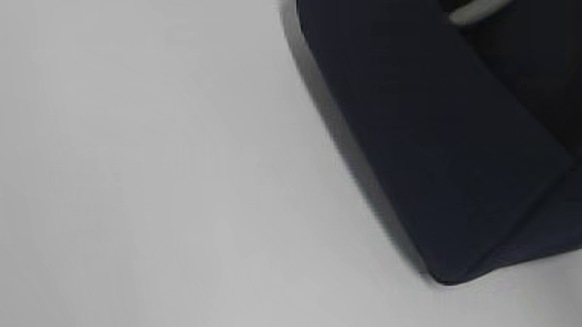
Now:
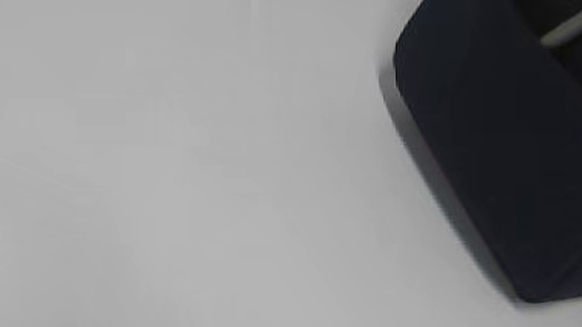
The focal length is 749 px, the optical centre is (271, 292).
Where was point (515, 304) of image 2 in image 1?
[429, 284]
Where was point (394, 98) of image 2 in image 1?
[298, 39]
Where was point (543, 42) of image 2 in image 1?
[452, 19]
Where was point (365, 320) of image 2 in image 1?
[278, 314]
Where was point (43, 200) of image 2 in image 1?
out of view
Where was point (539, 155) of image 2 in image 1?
[451, 140]
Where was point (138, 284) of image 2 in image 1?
[32, 293]
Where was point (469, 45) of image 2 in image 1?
[376, 3]
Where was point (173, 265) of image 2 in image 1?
[69, 266]
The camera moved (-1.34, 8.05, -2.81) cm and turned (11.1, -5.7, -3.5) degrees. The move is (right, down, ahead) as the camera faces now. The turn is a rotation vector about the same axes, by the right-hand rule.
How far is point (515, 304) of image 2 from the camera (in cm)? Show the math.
In image 1: (429, 284)
Lens distortion: small
With the camera's turn undone = (429, 284) rotated by (-11.1, 5.7, 3.5) degrees = (508, 445)
Disparity in y = 445 − 304 = 141 px
Pixels from centre = 445 − 292 = 153 px
Depth = (focal length × move down − pixels from centre × move ahead) / disparity = (749 × 8.05 − 153 × (-2.81)) / 141 = (6029.45 − (-429.93)) / 141 = 6459.38 / 141 = 45.8 cm
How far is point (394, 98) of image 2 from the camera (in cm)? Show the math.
In image 1: (298, 39)
Lens distortion: small
With the camera's turn undone = (298, 39) rotated by (-11.1, 5.7, 3.5) degrees = (381, 195)
Disparity in y = 195 − 98 = 97 px
Pixels from centre = 195 − 292 = -97 px
Depth = (focal length × move down − pixels from centre × move ahead) / disparity = (749 × 8.05 − (-97) × (-2.81)) / 97 = (6029.45 − 272.57) / 97 = 5756.88 / 97 = 59.3 cm
